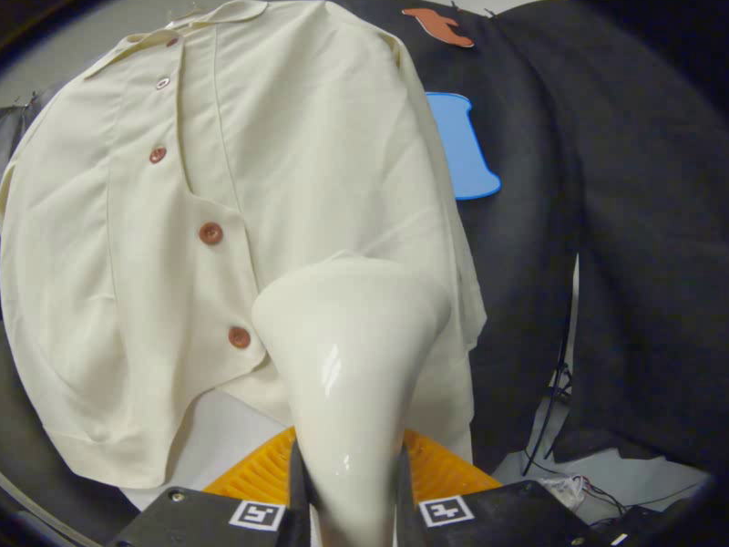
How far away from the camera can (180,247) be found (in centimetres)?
15.8

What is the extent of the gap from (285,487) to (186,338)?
12.1 centimetres

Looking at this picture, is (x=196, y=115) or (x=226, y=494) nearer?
(x=226, y=494)

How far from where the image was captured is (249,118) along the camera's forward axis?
6.85 inches

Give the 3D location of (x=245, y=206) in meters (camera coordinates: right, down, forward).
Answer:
(-0.074, -0.050, 0.175)

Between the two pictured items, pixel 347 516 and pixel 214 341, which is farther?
pixel 214 341

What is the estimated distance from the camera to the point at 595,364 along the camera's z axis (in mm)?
696

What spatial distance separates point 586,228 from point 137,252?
880 millimetres

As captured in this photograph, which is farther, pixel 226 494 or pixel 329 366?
pixel 329 366

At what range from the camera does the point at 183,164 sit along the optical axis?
164 mm

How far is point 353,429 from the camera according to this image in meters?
0.097

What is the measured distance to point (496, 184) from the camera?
0.555m

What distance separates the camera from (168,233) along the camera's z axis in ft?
0.510

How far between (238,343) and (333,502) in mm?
118

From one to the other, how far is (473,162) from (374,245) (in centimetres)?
49.2

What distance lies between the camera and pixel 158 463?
0.452ft

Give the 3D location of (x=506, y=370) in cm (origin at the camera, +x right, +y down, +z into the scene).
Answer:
(38.1, 28.4, 69.0)

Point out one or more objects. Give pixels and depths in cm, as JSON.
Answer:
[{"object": "orange tray", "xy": [442, 470], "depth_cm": 8.4}, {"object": "cream button-front shirt", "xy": [219, 201], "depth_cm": 17.0}, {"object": "white table", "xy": [219, 438], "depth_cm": 15.8}]
